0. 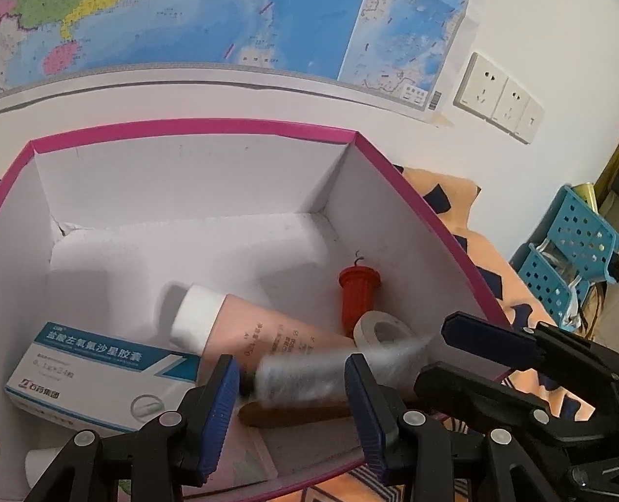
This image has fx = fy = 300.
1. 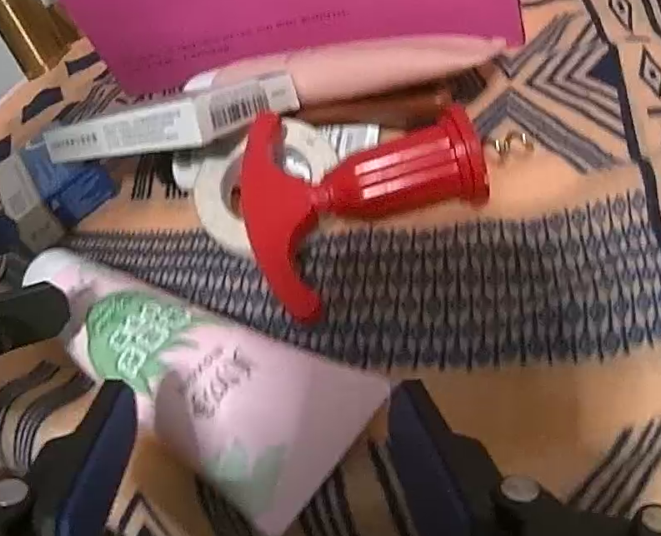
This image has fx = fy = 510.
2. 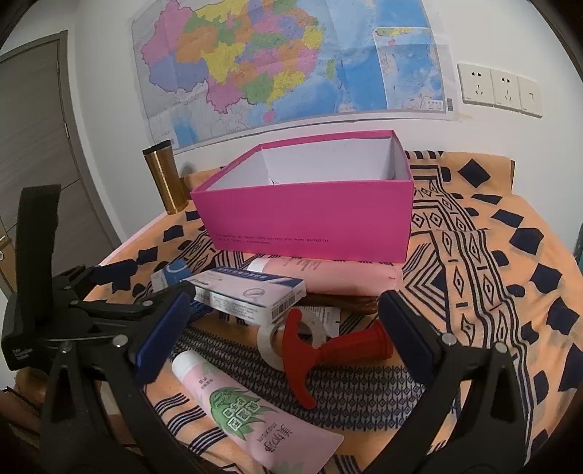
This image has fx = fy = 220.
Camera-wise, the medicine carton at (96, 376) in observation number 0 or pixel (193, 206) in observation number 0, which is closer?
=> the medicine carton at (96, 376) in observation number 0
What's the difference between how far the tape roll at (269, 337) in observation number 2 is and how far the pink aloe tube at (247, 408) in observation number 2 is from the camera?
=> approximately 2.3 inches
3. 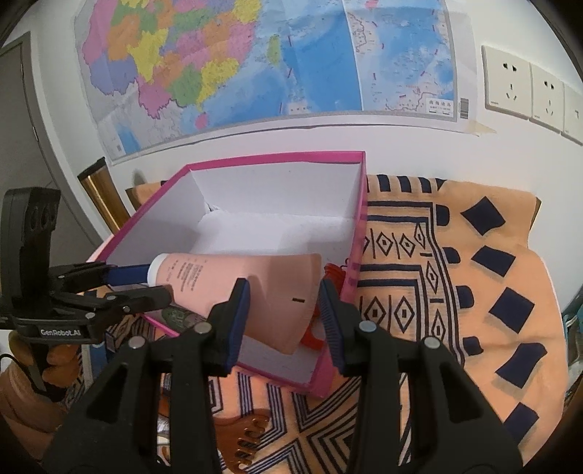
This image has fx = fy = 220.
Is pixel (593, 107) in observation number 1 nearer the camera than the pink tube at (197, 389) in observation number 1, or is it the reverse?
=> the pink tube at (197, 389) in observation number 1
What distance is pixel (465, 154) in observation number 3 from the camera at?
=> approximately 8.6 inches
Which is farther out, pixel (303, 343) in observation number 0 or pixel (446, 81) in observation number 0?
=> pixel (446, 81) in observation number 0
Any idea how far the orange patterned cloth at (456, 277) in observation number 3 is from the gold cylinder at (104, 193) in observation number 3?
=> approximately 26.4 inches
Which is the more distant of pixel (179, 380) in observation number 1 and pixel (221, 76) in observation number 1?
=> pixel (221, 76) in observation number 1
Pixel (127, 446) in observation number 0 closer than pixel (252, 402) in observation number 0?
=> yes
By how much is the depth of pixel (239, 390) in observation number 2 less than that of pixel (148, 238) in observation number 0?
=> 4.3 inches
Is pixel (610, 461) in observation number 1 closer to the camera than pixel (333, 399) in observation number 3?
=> yes
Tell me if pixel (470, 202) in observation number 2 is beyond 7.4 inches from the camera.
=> yes
